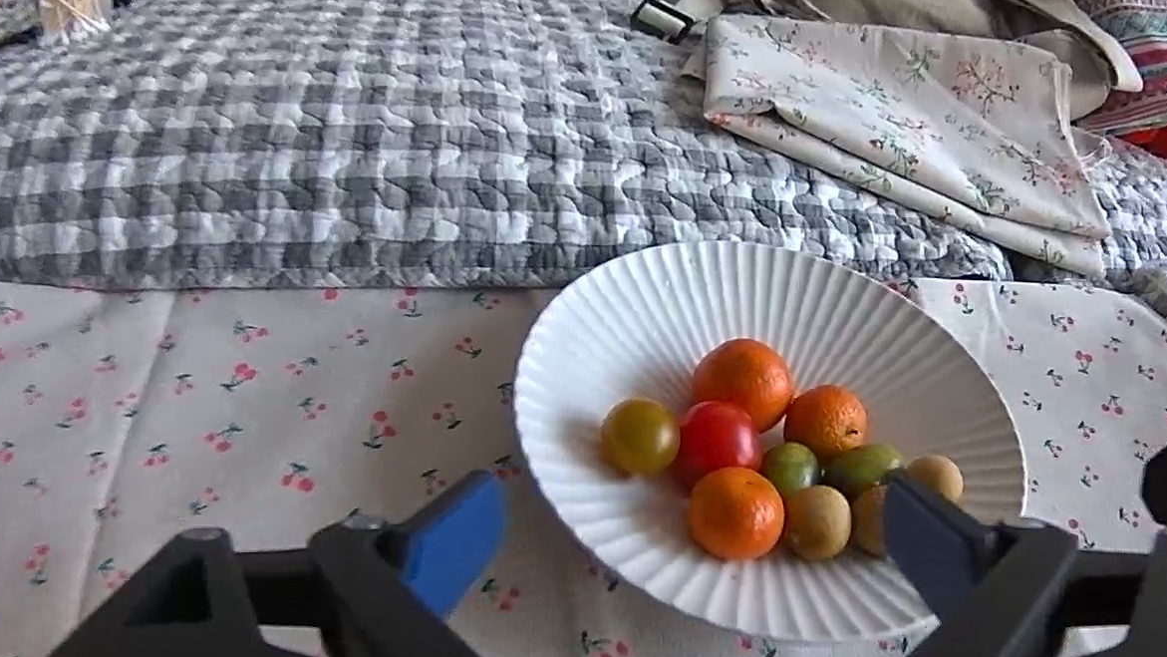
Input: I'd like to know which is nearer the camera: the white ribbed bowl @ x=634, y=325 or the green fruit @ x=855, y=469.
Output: the green fruit
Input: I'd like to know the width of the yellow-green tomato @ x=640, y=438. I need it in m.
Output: 0.030 m
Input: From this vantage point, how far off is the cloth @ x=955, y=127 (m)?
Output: 0.543 m
